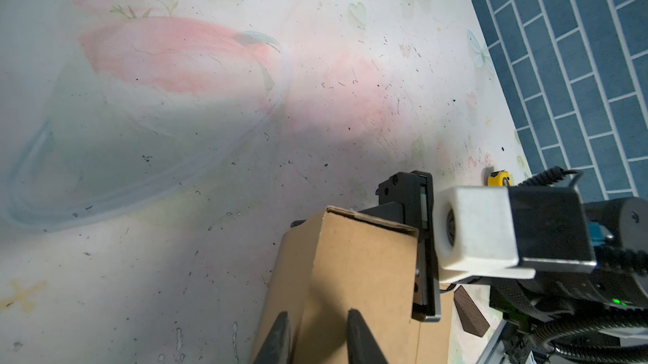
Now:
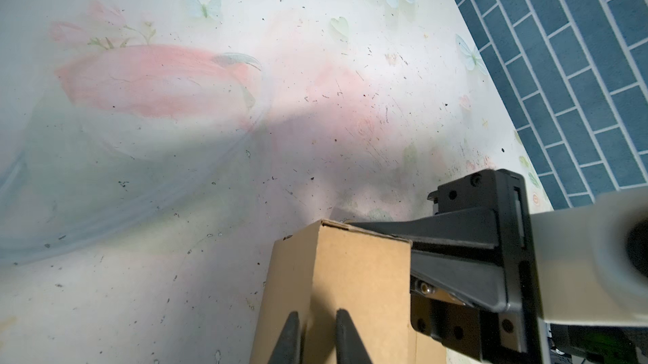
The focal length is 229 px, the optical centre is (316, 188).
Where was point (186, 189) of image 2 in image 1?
[207, 168]
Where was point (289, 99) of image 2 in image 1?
[307, 85]
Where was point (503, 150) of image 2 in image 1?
[502, 149]
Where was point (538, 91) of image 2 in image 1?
[541, 93]
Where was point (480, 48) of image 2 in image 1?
[489, 45]
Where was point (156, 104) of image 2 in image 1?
[178, 80]
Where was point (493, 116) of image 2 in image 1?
[496, 115]
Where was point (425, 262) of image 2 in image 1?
moved
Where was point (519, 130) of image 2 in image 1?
[519, 130]
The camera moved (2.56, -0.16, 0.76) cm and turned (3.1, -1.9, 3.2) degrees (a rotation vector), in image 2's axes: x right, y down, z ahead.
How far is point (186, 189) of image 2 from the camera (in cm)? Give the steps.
In image 1: (207, 168)
Lens distortion: small
With the camera's turn undone = (207, 168) rotated by (-3.1, 1.9, -3.2) degrees = (216, 186)
Parallax in x = 216 - 186 = 30 px
Pixels from centre = 216 - 316 = -100 px
Depth = (focal length × move right - pixels from centre × move ahead) / parallax = (229 × 2.56 - (-100) × 0.76) / 30 = (586.24 - (-76)) / 30 = 662.24 / 30 = 22.1 cm
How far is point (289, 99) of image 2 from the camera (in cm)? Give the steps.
In image 1: (307, 85)
Lens distortion: small
With the camera's turn undone = (307, 85) rotated by (-3.1, 1.9, -3.2) degrees = (309, 100)
Parallax in x = 309 - 289 = 20 px
Pixels from centre = 309 - 316 = -7 px
Depth = (focal length × move right - pixels from centre × move ahead) / parallax = (229 × 2.56 - (-7) × 0.76) / 20 = (586.24 - (-5.32)) / 20 = 591.56 / 20 = 29.6 cm
